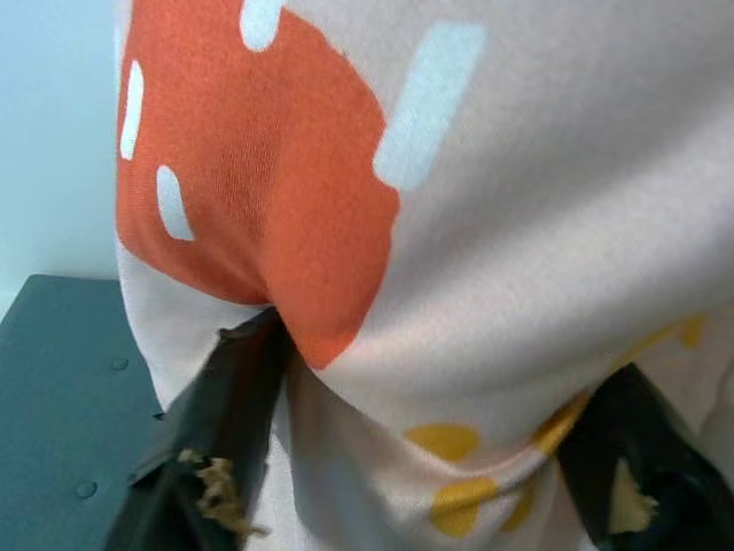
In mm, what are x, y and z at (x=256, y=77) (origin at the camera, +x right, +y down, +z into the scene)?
(-15, -26, 62)

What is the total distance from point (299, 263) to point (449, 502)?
47 millimetres

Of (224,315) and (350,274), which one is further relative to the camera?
(224,315)

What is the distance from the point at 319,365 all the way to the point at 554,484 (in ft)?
0.133

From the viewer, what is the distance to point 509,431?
0.073 meters

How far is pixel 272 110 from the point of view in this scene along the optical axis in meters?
0.061

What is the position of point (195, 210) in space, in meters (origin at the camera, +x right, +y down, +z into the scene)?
(-0.028, -0.010, 0.074)

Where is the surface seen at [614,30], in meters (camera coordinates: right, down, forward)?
(0.039, -0.038, 0.073)

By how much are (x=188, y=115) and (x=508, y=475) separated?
0.070 meters

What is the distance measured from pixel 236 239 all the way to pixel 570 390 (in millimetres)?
56

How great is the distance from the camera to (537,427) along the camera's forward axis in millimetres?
73

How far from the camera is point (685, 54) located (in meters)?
0.076

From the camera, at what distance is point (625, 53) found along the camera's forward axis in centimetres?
7.8

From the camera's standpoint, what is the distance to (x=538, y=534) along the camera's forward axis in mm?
78

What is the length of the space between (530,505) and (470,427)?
17mm

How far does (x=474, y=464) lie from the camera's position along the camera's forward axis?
0.227 feet

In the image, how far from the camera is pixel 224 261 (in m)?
0.080

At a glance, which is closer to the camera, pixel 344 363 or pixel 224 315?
pixel 344 363

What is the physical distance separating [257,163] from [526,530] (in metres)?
0.073

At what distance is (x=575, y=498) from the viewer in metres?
0.069
